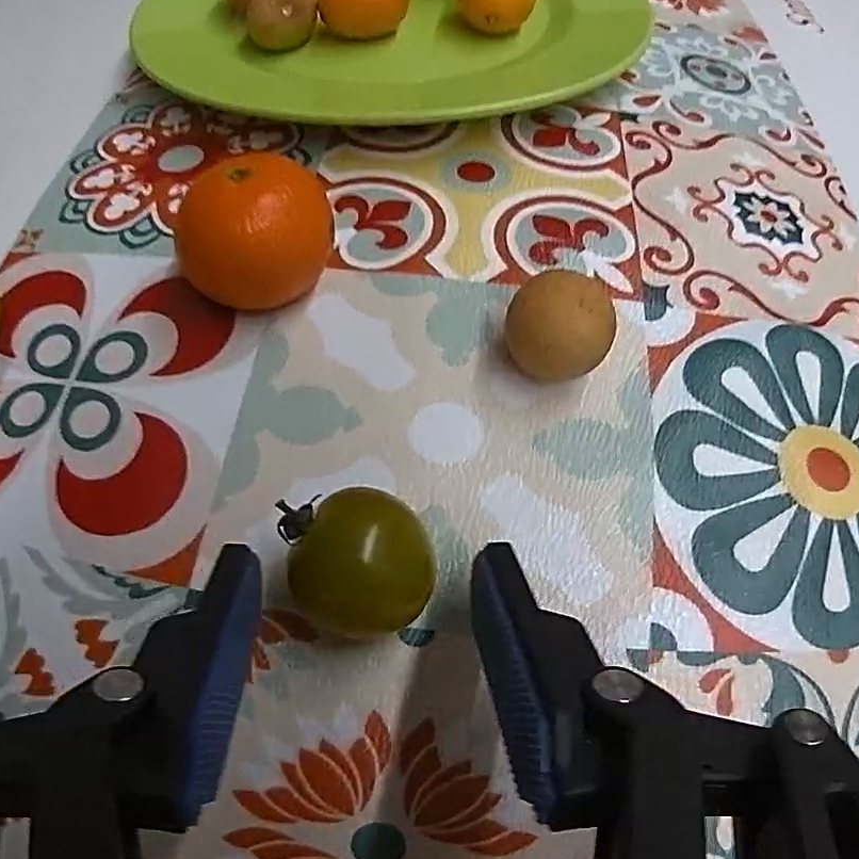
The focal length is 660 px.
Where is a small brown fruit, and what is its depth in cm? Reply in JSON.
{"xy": [560, 321], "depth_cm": 13.7}
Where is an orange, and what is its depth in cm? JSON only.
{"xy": [252, 229], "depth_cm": 14.7}
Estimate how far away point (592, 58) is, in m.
0.198
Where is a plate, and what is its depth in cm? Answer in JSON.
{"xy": [436, 70], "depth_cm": 21.8}
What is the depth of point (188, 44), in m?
0.226
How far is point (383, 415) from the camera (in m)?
0.152
